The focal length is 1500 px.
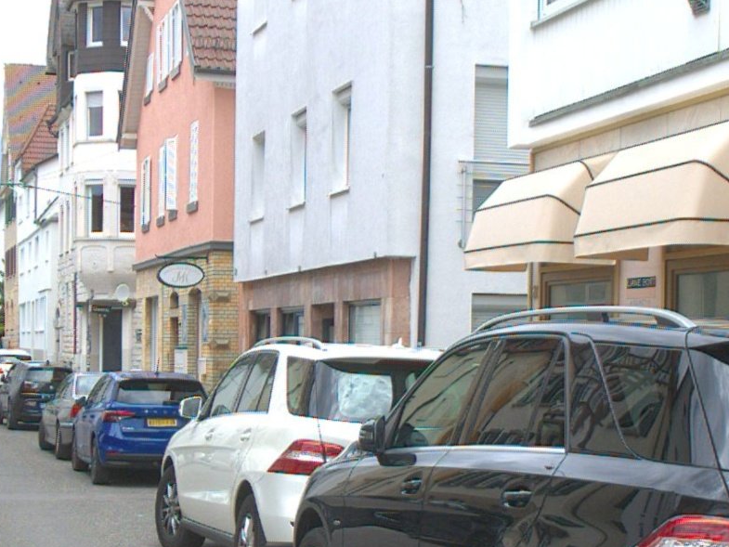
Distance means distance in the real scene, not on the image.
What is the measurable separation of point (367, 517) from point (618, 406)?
2246 mm

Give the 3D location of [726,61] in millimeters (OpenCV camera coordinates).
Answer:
(2668, -1481, 11455)

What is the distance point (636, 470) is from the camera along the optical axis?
470 centimetres

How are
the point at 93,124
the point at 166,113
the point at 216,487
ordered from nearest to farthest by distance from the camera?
the point at 216,487, the point at 166,113, the point at 93,124

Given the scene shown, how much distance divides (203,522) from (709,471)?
7.46 m

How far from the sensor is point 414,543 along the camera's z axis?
21.0 feet

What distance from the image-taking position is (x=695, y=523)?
179 inches

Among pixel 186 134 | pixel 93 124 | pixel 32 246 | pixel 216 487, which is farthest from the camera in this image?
pixel 32 246

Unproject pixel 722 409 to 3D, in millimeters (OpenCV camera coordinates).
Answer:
(1069, 388, 4566)

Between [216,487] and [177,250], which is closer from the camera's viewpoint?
[216,487]

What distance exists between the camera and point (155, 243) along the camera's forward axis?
38326mm

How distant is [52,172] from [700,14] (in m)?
64.0

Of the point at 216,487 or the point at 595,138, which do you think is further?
the point at 595,138

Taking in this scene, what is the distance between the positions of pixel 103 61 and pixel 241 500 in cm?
4441

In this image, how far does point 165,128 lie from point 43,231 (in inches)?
1427

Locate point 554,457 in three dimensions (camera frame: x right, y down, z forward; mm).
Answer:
(691, 640, 5495)

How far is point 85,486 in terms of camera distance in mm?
19089

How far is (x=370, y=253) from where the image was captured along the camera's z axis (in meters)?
20.4

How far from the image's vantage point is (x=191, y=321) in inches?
1329

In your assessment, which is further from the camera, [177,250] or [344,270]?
[177,250]

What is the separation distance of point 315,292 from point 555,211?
10785 millimetres

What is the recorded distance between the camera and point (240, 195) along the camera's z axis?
28.0m

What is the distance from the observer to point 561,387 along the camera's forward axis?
564 centimetres
